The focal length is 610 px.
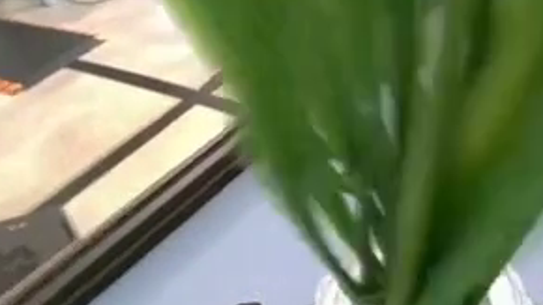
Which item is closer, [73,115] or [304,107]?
[304,107]

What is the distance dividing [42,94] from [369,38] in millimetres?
2762

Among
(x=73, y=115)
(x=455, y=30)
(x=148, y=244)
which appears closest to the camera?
(x=455, y=30)

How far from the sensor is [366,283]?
0.098 metres

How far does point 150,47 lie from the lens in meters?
2.857

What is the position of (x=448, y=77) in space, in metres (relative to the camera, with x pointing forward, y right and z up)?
(0.077, 0.023, 0.010)

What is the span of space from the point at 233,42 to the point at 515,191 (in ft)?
0.141

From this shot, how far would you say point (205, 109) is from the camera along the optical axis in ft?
7.539

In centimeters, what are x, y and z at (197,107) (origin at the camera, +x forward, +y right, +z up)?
(232.1, -26.2, 15.8)

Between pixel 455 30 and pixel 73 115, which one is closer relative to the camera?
pixel 455 30

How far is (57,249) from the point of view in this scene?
2.636 ft

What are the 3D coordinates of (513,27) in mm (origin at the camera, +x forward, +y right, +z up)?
(72, 29, 15)

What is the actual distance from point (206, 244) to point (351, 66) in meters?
0.258

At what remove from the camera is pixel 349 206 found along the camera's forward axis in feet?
0.299

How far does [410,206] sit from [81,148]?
89.50 inches

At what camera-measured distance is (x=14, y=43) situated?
10.269ft

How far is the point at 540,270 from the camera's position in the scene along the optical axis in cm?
26.4

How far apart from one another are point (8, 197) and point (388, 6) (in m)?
2.184

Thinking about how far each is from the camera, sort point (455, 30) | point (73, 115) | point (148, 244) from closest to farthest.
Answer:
point (455, 30)
point (148, 244)
point (73, 115)

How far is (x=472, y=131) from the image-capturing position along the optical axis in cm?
8.0

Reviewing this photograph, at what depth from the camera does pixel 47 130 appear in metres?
2.407

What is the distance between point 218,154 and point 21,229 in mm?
575

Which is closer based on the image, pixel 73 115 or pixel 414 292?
pixel 414 292
